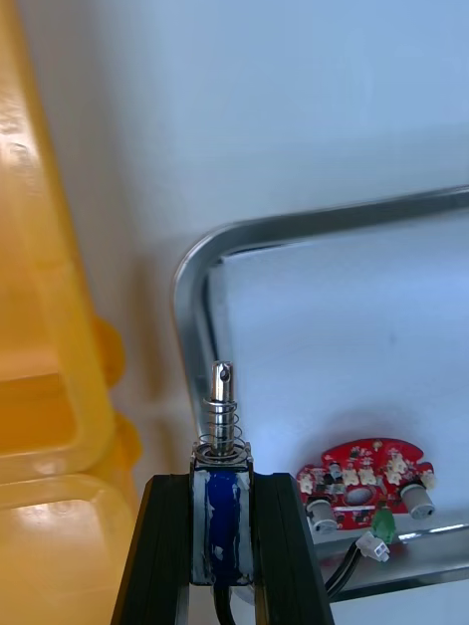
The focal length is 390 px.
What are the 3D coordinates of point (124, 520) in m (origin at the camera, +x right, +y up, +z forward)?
(-0.052, -0.099, 0.185)

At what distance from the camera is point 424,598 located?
317mm

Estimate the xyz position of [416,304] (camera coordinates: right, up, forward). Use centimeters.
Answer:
(10.7, 0.5, 23.2)

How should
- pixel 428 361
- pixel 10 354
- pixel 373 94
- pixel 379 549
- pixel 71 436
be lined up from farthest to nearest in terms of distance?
pixel 379 549 > pixel 428 361 > pixel 10 354 > pixel 373 94 > pixel 71 436

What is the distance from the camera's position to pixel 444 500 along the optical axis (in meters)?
0.28

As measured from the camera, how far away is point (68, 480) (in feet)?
0.57

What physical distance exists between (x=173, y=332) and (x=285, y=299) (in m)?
0.07

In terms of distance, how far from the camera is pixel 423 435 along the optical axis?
262mm

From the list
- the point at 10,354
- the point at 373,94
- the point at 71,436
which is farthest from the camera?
the point at 10,354

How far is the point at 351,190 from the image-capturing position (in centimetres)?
21.0

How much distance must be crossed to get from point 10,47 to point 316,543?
1.084ft

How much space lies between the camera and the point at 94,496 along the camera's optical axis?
0.18 m

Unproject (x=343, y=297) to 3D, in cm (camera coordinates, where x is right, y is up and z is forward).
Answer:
(6.2, 0.9, 22.6)

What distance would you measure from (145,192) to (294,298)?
10.0cm

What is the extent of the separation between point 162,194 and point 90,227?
4.3 cm

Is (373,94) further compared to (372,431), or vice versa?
(372,431)

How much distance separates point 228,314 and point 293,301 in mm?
38

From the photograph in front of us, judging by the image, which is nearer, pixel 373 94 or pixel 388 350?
pixel 373 94

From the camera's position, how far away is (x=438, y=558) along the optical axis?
0.28 m

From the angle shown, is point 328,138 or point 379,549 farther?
point 379,549

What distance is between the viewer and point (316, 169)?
0.673 ft

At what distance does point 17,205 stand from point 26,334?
0.347ft

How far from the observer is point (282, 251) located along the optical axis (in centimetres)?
21.5
